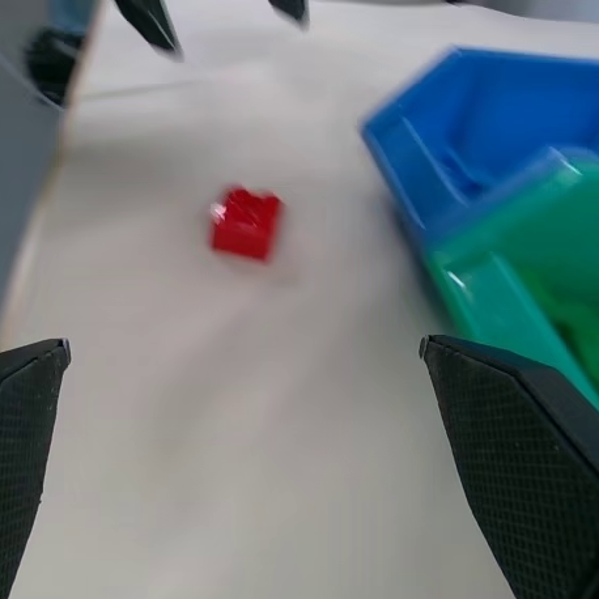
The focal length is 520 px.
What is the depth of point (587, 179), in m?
0.20
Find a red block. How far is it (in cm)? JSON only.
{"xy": [245, 216], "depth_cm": 26.6}
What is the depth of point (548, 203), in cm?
20.4
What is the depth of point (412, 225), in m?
0.27
